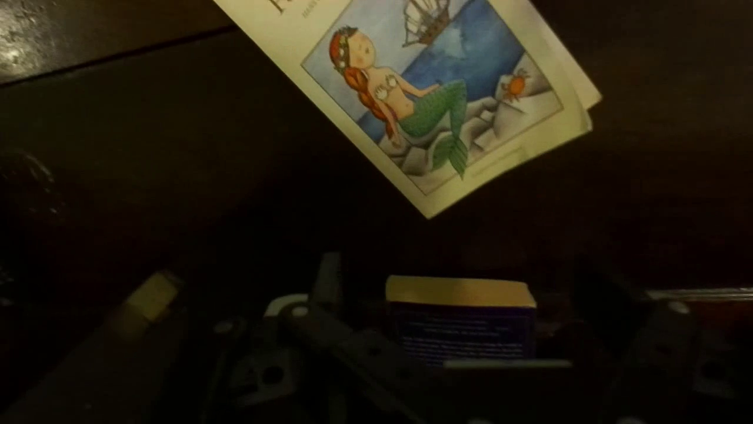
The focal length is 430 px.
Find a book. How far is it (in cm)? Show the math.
Position in the image: (463, 318)
Opposite edges: (392, 319), (533, 325)
Apparent span = √((533 - 392)² + (325 - 319)²) = 141 px
Real span ≈ 9.9 cm
Distance = focal length · real span / apparent span = 430 · 9.9 / 141 = 30.2 cm
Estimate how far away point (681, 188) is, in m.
0.267
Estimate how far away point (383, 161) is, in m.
0.281
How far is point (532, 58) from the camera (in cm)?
23.0
